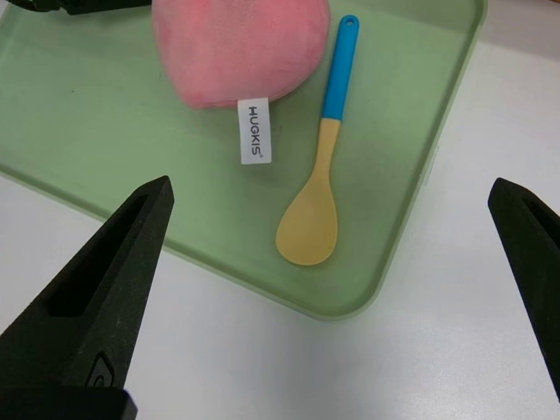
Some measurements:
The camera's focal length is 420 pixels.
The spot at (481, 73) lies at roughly 0.289 m from the camera.
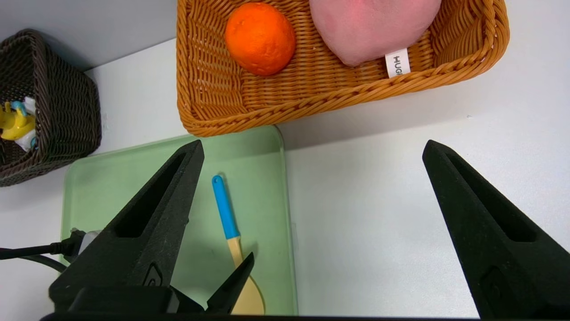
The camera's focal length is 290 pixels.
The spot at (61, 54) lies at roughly 0.459 m from the camera.
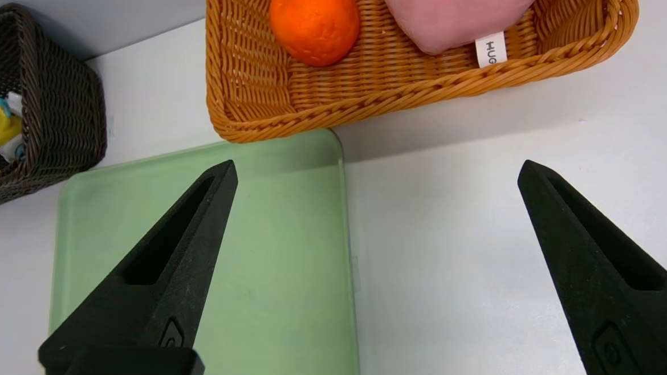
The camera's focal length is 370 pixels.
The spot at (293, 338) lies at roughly 0.335 m from the camera.
